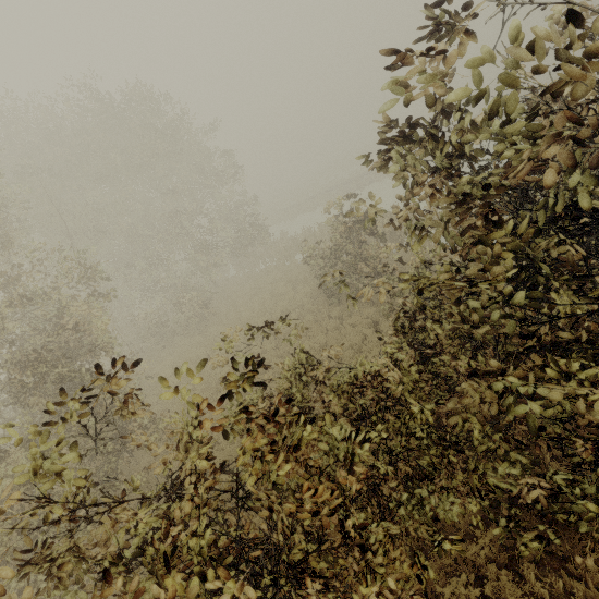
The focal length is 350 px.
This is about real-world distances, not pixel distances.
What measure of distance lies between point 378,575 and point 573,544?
400 cm

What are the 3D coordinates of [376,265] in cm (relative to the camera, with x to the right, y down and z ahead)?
(282, -131, 1303)

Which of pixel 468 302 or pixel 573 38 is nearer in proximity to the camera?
pixel 573 38

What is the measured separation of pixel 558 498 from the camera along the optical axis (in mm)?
5103

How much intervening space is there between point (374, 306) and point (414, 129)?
10.4 meters

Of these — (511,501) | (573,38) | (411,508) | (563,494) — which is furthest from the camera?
(511,501)

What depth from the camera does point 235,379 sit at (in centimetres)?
234

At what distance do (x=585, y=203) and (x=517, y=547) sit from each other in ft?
12.4

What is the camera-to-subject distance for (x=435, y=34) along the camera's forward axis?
3.25 metres

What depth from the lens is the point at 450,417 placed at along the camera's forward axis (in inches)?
170

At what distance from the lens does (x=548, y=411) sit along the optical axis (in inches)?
171

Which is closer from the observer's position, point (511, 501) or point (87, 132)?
point (511, 501)

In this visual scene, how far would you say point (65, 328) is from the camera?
933 cm

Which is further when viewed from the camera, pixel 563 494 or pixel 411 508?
pixel 563 494

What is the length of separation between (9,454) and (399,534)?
26.6 feet

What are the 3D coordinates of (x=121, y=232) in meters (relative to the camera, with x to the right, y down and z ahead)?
(-10.67, -4.04, 20.16)

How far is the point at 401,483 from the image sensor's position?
4317 mm

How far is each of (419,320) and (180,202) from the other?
19.8 metres

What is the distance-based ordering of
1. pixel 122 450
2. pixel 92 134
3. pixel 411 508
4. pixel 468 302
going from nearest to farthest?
pixel 468 302 → pixel 411 508 → pixel 122 450 → pixel 92 134

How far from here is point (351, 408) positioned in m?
5.16

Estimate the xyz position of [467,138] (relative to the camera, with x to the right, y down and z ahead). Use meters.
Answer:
(1.46, -1.41, 3.04)
